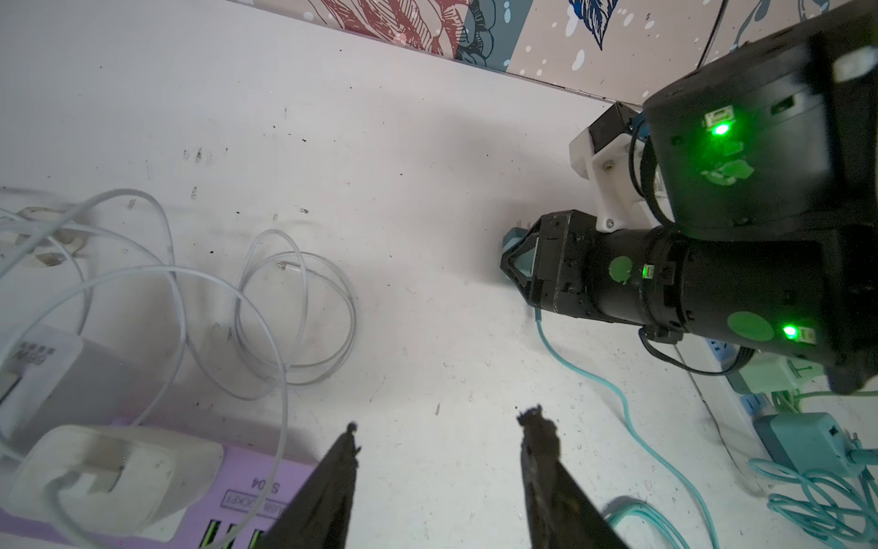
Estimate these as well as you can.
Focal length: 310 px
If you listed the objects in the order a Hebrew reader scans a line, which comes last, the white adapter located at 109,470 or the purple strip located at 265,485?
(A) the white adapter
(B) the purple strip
A

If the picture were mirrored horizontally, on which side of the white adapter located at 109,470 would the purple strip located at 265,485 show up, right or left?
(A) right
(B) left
B

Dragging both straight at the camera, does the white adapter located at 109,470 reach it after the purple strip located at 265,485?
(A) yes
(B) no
B

